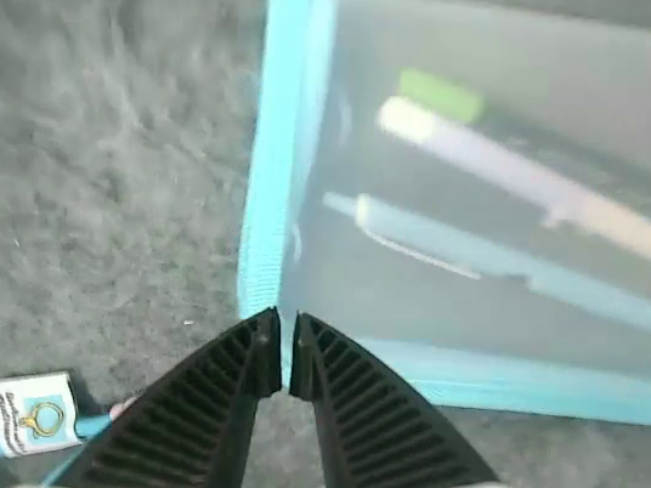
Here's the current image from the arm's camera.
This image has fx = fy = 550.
The image puts the translucent pouch @ <510, 193> at a depth of 189 millimeters.
The depth of the surface at <406, 191> is 187 millimeters.
In this photo, of the surface at <23, 32> and the surface at <633, 458>, the more distant one is the surface at <633, 458>.
distance from the translucent pouch @ <510, 193> to the surface at <633, 458> is roughly 122 millimeters
The z-distance from the camera to the surface at <465, 3> is 174 millimeters.
